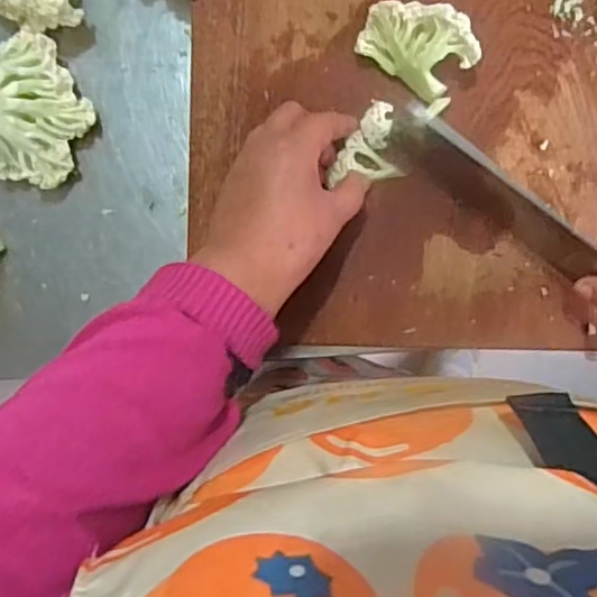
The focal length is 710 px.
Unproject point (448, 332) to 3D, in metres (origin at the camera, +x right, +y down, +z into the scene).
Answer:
(0.107, 0.023, 0.504)

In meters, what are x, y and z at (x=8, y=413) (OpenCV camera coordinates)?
(-0.126, 0.049, 0.327)

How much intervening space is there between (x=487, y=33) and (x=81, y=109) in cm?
30.1

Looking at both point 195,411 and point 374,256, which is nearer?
point 195,411

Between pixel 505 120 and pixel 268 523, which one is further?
pixel 505 120

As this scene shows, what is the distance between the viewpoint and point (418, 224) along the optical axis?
499mm

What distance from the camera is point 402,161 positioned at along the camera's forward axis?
19.33 inches

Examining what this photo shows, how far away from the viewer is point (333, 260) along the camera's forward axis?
1.656ft

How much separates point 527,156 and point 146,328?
0.952ft

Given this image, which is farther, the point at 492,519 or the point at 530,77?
the point at 530,77

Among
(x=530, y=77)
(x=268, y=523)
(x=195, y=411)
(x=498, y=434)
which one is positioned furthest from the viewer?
(x=530, y=77)

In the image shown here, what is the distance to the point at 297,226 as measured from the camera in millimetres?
416

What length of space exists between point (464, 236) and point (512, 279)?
0.045 m

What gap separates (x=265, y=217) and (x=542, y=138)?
8.45 inches

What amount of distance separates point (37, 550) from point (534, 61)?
0.419 metres

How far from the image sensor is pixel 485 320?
49.8cm

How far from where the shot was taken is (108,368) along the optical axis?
34.5 cm

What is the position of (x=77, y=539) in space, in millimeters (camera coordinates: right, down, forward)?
(-88, 96, 306)

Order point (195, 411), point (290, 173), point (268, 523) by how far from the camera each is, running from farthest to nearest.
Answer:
point (290, 173) > point (195, 411) > point (268, 523)

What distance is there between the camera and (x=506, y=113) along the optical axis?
0.485 metres

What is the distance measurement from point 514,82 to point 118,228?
31.4cm

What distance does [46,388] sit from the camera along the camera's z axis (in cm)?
33.7

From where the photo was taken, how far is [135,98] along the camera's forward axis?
21.40 inches
